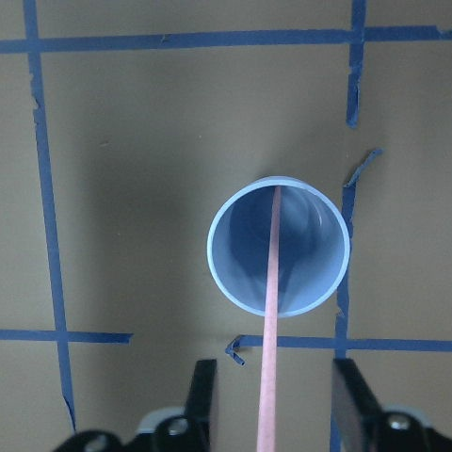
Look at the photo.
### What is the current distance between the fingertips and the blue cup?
About 17.6 cm

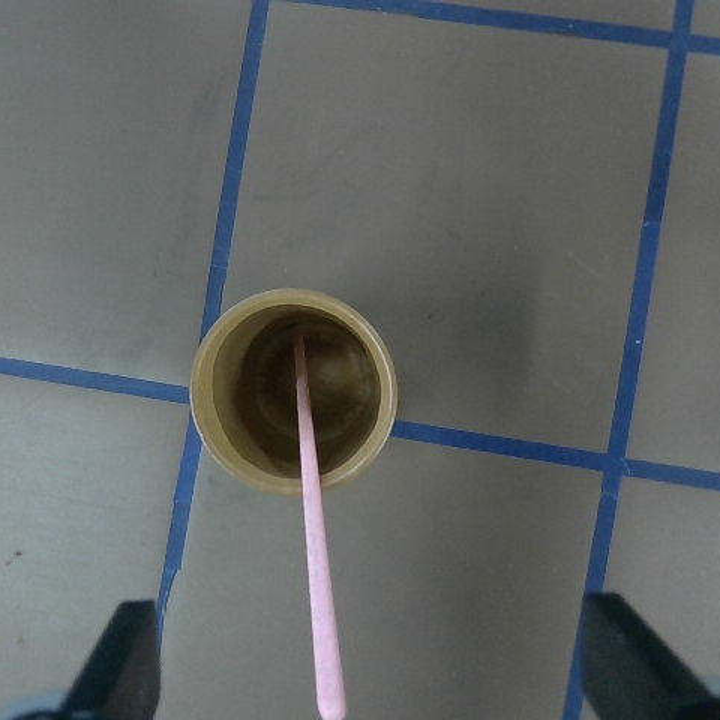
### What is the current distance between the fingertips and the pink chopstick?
About 5.2 cm

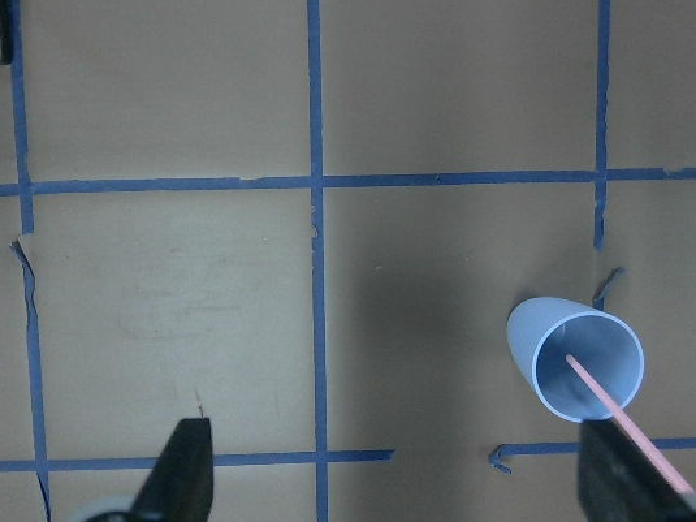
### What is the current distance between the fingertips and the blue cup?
About 29.4 cm

